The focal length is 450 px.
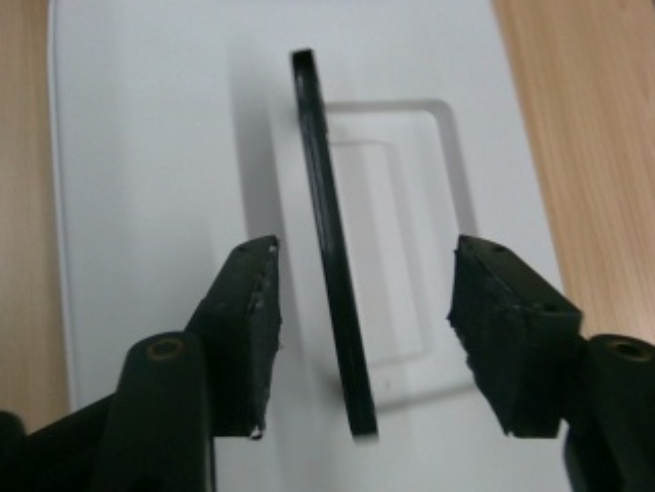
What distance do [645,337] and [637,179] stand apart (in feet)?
0.444

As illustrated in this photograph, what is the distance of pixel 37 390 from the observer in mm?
252

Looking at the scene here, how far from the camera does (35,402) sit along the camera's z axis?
0.823 ft

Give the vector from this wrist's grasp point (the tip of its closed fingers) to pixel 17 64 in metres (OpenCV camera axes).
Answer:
(-0.209, -0.123, 0.172)

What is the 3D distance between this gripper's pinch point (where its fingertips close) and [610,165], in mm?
364

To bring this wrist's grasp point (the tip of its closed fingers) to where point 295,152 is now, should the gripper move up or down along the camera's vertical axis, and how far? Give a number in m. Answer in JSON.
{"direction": "up", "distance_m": 0.047}

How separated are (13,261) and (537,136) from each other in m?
0.389

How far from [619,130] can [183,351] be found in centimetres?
44.2

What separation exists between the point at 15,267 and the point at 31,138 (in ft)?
0.268

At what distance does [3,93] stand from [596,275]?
0.444 metres

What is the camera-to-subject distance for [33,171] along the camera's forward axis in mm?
274

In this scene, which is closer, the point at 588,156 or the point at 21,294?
the point at 21,294

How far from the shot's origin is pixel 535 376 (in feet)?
0.243

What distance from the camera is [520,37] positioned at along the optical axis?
383mm

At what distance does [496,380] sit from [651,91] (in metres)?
0.451

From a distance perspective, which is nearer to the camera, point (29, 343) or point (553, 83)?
point (29, 343)

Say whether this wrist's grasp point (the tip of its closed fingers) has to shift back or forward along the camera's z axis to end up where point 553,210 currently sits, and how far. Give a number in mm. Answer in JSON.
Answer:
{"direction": "forward", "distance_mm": 244}

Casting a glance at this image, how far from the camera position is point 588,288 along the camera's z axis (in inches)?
13.80

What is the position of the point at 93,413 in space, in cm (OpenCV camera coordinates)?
(-3.3, 2.4, 6.3)

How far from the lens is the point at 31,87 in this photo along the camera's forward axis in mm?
284

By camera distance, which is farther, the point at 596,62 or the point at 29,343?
the point at 596,62

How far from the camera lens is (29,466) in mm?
54

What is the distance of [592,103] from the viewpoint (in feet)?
1.273

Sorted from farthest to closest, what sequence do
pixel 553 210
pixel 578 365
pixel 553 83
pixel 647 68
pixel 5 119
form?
pixel 647 68, pixel 553 83, pixel 553 210, pixel 5 119, pixel 578 365

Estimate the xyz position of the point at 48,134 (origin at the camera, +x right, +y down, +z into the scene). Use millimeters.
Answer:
(-177, -71, 281)

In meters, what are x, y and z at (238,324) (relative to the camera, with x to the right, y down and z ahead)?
(-0.014, 0.013, 0.073)

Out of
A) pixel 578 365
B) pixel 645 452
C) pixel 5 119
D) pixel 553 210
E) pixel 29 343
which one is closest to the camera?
pixel 645 452
